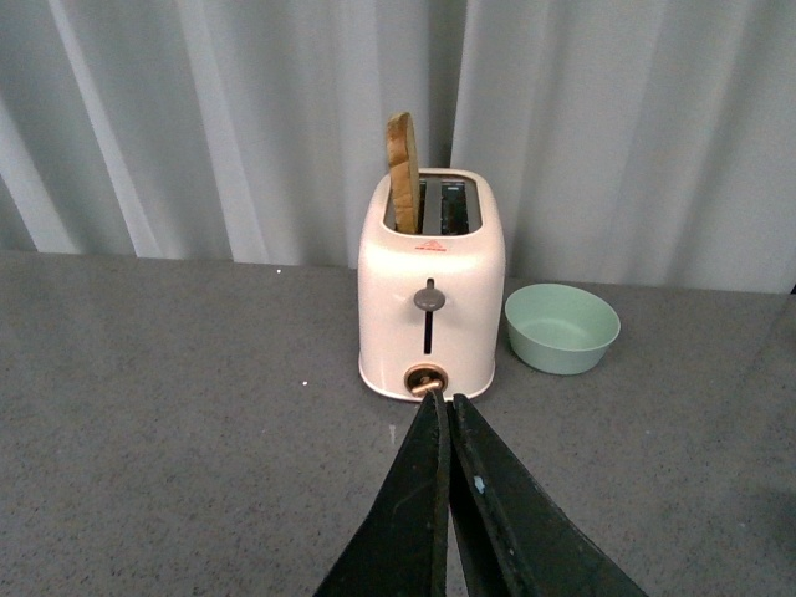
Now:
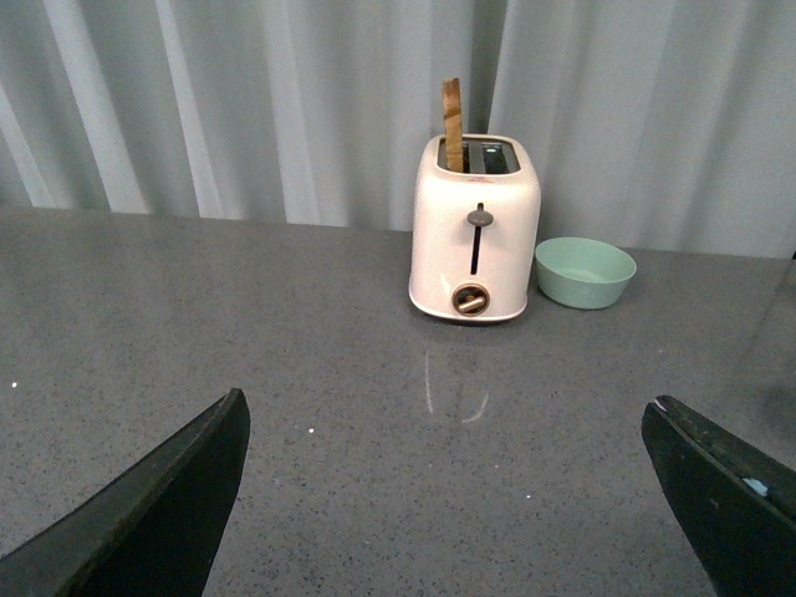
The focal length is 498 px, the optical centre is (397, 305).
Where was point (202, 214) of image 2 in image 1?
[138, 253]
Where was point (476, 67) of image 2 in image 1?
[435, 89]
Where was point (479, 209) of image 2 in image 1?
[429, 286]
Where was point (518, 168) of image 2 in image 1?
[479, 223]
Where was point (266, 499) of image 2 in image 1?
out of view
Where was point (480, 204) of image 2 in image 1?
[430, 280]
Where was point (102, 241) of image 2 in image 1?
[20, 293]
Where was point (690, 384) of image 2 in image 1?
[683, 482]
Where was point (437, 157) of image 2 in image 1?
[384, 209]
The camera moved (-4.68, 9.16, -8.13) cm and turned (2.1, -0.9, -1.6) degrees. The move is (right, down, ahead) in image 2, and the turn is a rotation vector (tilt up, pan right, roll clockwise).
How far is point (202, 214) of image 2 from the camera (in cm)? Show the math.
Same point in image 1: (138, 253)
Lens distortion: small
Without the rotation = (138, 253) rotated by (-2.1, 0.9, 1.6) degrees = (150, 265)
Parallax in x = 150 - 202 = -52 px
Pixels from centre = 150 - 397 = -247 px
Depth = (focal length * move right - pixels from centre * move ahead) / parallax = (498 * (-4.68) - (-247) * (-8.13)) / (-52) = (-2330.64 - 2008.11) / (-52) = -4338.75 / (-52) = 83.4 cm
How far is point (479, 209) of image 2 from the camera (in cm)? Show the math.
Same point in image 1: (429, 286)
Lens distortion: small
Without the rotation = (429, 286) rotated by (-2.1, 0.9, 1.6) degrees = (437, 305)
Parallax in y = 305 - 209 = 96 px
Pixels from centre = 305 - 305 = 0 px
Depth = (focal length * move down - pixels from centre * move ahead) / parallax = (498 * 9.16 - 0 * (-8.13)) / 96 = (4561.68 - 0) / 96 = 4561.68 / 96 = 47.5 cm
